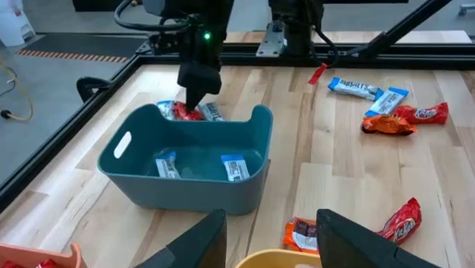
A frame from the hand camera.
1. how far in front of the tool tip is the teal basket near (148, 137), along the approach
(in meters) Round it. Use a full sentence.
The approach-axis offset between the TCP and the teal basket near (148, 137) is 0.33 meters.
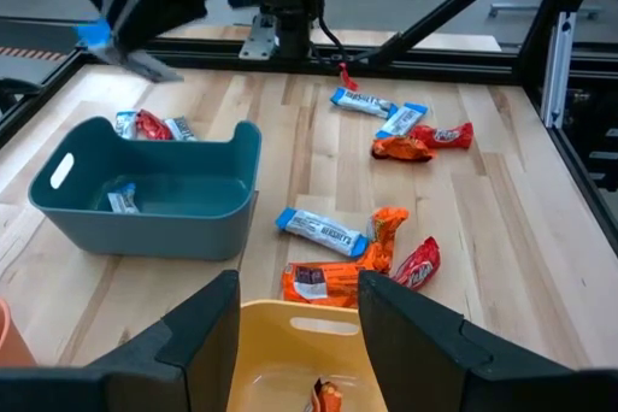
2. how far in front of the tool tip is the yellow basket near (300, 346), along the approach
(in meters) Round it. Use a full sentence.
The approach-axis offset between the TCP and the yellow basket near (300, 346) is 0.14 meters.
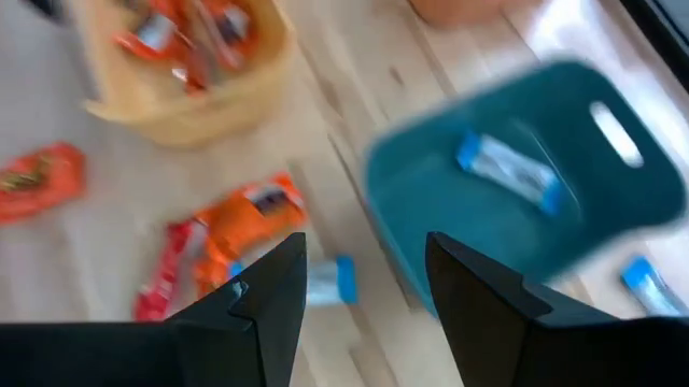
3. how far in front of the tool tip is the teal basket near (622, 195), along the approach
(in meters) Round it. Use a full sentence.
The approach-axis offset between the TCP and the teal basket near (622, 195) is 0.15 meters.
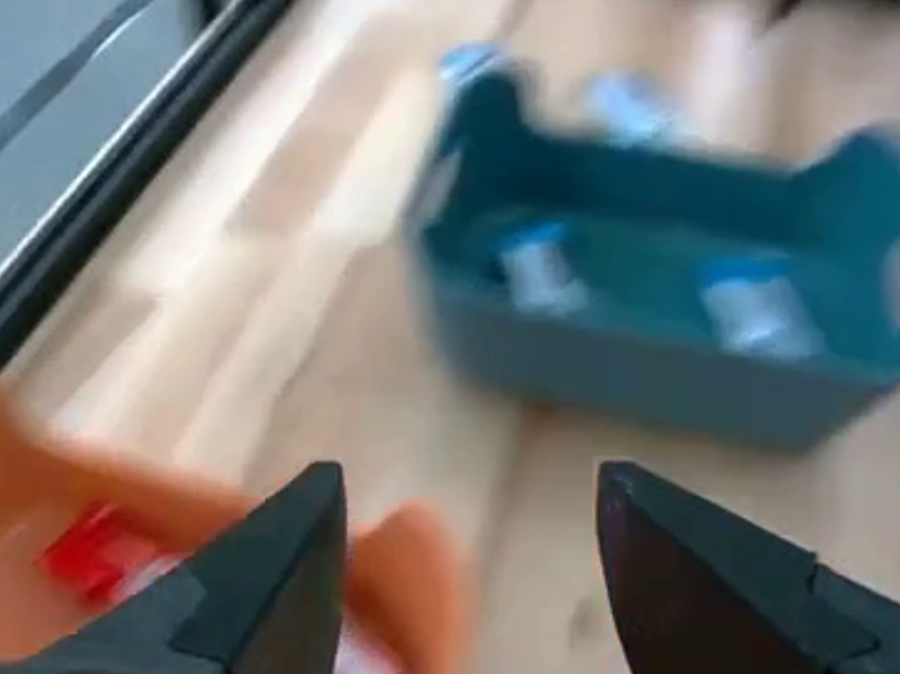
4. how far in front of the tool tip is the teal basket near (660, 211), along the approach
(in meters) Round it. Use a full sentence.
The approach-axis offset between the TCP and the teal basket near (660, 211) is 0.30 meters.
